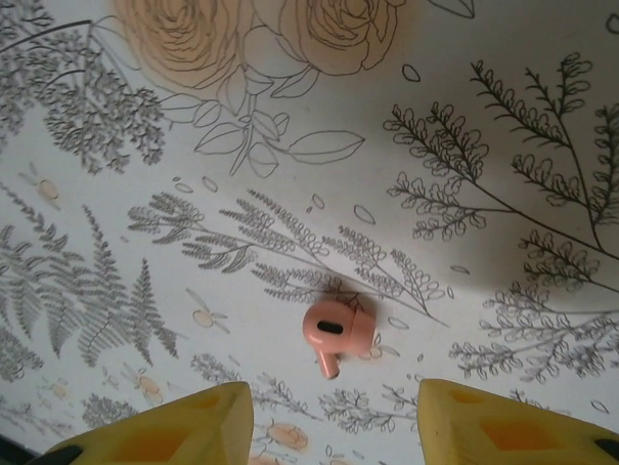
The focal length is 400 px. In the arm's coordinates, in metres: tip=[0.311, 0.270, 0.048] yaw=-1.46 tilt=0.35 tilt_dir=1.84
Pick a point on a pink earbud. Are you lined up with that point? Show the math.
Pink earbud: pixel (335, 330)
Where the gripper would land: (367, 323)
Gap right in the picture: about -0.008 m
Gap up in the picture: about -0.002 m
Picture right, in the arm's axes = (cos(yaw), sin(yaw)) = (cos(-1.46), sin(-1.46)) = (0.111, -0.994)
Picture up, in the arm's axes = (-sin(yaw), cos(yaw)) = (0.994, 0.111)
Move = gap right * picture right + gap up * picture up = -0.008 * (0.111, -0.994) + (-0.002) * (0.994, 0.111) = (-0.003, 0.008) m
New position = tip + move = (0.311, 0.270) + (-0.003, 0.008) = (0.308, 0.278) m
Distance to move = sqrt((-0.003)^2 + 0.008^2) = 0.009 m
Lined up (within 0.02 m)? 0.009 < 0.02, so yes
